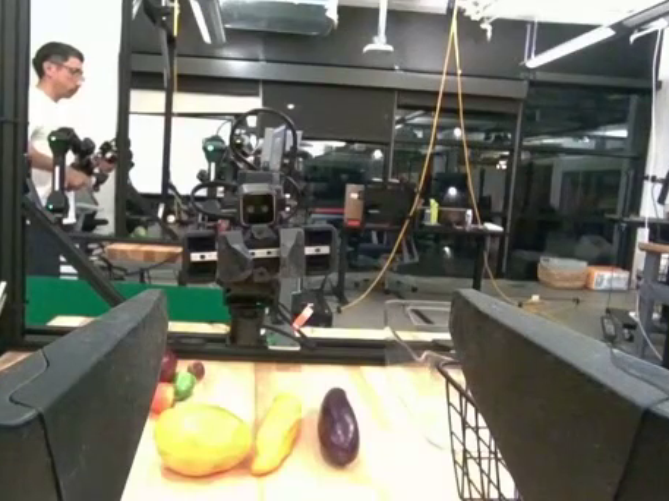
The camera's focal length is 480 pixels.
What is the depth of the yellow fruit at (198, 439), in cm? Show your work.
Actual size ≈ 9.0 cm
Endpoints: (155, 439), (251, 439)
Size in the image = 251 - 155 = 96 px
Distance from the camera = focal length · actual size / size in the image = 480 · 9.0 / 96 = 45.0 cm
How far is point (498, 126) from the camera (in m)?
4.791
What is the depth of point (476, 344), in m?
0.099
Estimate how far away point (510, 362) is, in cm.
8.7
